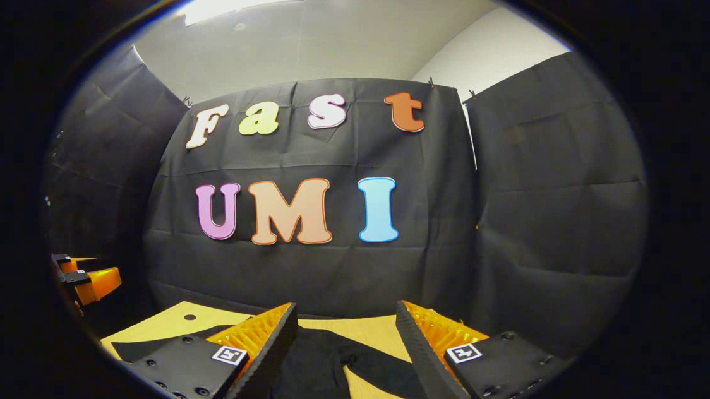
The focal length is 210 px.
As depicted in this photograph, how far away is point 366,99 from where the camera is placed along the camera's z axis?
3.130 ft

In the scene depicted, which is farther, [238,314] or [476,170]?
[476,170]

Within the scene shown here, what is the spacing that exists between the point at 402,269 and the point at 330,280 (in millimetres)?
295

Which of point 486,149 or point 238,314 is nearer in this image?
point 238,314

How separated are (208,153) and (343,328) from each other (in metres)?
1.129

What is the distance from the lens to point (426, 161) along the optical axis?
0.878m

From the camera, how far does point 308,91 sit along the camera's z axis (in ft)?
3.197

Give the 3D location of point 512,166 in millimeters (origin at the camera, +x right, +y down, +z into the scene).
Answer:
(689, -193, 714)

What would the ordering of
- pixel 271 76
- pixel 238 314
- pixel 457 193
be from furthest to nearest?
pixel 271 76, pixel 457 193, pixel 238 314

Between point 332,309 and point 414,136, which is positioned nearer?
point 332,309

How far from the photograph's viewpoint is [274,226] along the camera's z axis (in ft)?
2.703

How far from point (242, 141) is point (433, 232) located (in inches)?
39.98

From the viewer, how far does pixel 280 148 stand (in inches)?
35.49

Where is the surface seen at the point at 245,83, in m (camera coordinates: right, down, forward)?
(-0.823, -1.089, 1.238)

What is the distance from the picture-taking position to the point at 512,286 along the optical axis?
0.612 metres

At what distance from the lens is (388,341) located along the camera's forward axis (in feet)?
1.588

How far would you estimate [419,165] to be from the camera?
877 millimetres

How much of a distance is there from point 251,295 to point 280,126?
36.01 inches

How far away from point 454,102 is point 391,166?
2.010 ft

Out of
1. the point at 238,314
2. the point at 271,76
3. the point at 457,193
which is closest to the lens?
the point at 238,314

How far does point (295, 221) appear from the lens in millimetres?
824

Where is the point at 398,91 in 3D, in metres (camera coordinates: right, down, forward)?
(0.237, -0.667, 0.972)

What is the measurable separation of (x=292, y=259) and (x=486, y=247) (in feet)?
2.820
